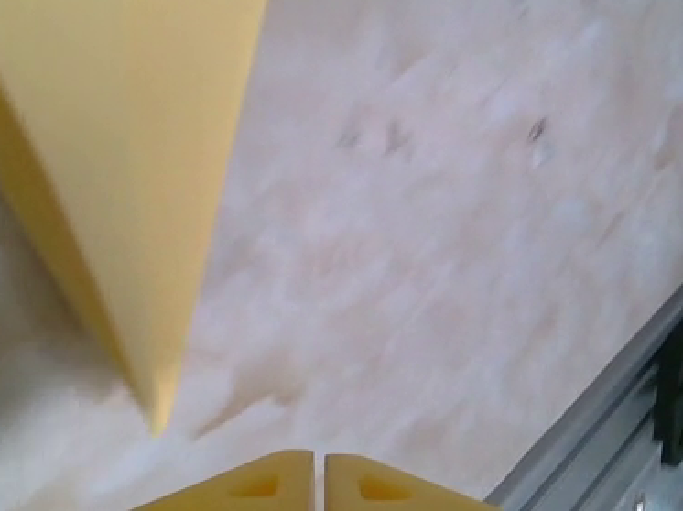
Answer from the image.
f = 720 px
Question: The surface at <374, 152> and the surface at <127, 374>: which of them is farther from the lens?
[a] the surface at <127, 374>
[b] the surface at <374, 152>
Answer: b

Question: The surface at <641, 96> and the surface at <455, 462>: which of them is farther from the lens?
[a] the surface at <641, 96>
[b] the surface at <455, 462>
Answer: a

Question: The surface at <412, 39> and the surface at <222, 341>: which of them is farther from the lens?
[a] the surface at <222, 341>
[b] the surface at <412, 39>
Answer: b

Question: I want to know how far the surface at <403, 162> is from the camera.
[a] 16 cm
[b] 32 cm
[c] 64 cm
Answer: a

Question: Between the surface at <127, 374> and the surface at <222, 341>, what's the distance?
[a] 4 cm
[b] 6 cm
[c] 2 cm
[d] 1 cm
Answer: c

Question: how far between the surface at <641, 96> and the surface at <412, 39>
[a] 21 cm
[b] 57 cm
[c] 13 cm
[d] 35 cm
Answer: c

